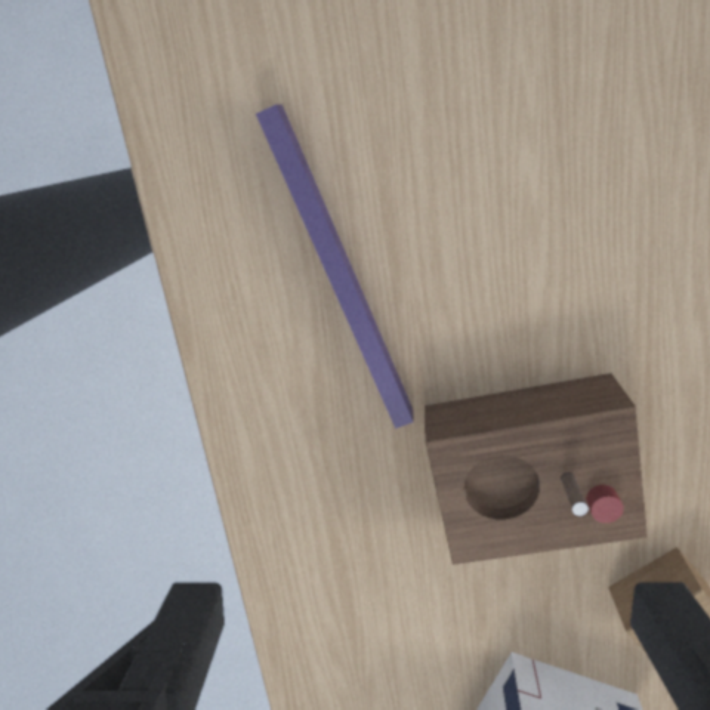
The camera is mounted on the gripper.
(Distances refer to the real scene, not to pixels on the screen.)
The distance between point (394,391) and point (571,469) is 83 millimeters.
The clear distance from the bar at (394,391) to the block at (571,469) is 5 millimeters.
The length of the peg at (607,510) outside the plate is 9 millimeters.
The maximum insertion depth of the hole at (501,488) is 9 millimeters.
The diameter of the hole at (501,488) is 33 millimeters.
